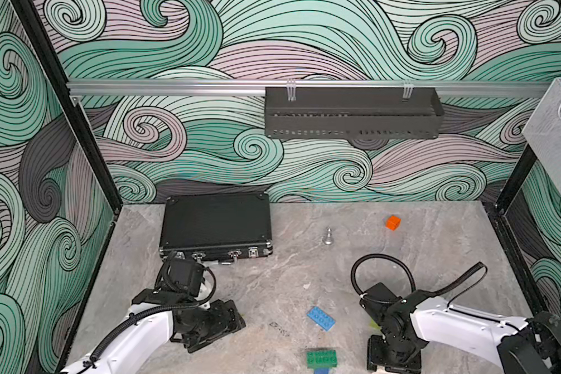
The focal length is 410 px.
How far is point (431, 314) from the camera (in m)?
0.63
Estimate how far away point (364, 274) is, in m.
1.08
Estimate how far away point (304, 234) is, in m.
1.17
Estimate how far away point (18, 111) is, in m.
0.84
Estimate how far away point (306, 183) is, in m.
1.21
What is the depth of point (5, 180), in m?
0.80
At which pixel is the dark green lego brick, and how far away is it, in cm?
(315, 359), 86.6 cm
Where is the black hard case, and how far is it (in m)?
(244, 228), 1.105 m
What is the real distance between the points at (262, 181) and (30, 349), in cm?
71.2
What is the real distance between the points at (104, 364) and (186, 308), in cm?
19.0
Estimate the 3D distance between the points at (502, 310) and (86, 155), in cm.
116.3
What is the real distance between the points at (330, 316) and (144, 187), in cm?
69.3
